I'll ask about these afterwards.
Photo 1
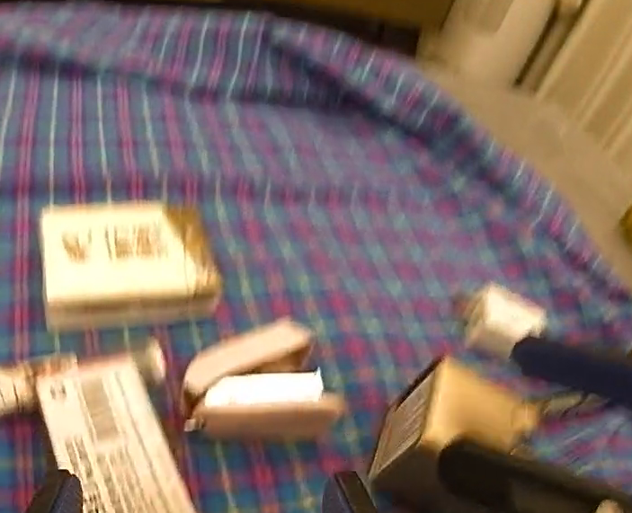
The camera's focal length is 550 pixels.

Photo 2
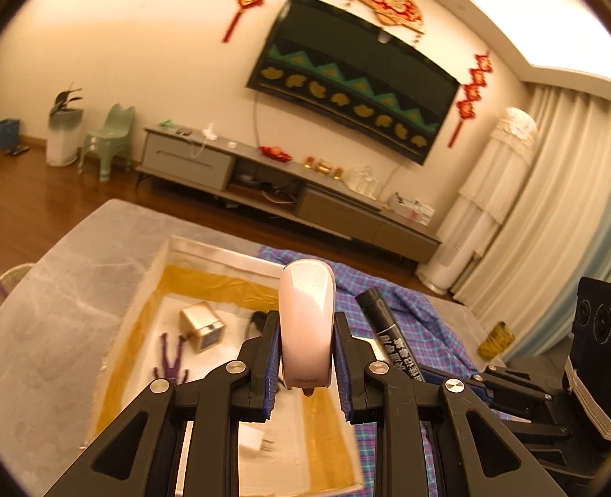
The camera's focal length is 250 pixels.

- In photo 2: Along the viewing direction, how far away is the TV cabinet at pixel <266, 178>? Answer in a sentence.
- The TV cabinet at pixel <266, 178> sits about 176.8 centimeters away.
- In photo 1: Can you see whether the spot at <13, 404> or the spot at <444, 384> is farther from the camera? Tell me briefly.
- Farther: the spot at <444, 384>
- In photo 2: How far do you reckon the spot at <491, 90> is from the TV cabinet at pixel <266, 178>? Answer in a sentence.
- They're about 216.3 centimeters apart.
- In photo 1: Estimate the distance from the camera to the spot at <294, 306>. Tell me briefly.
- Around 26.1 centimeters.
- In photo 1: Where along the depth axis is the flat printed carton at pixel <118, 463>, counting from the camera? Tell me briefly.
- About 15.7 centimeters from the camera.
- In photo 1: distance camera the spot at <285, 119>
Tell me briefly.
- About 38.2 centimeters.
